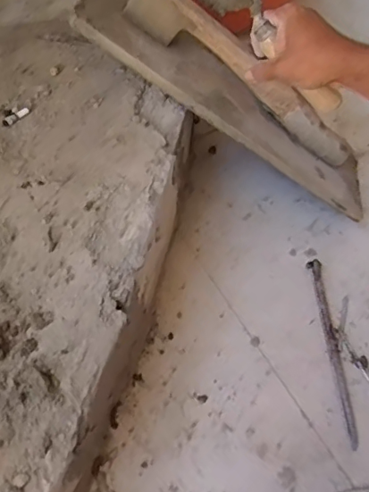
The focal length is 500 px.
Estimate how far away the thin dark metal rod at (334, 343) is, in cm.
59.7
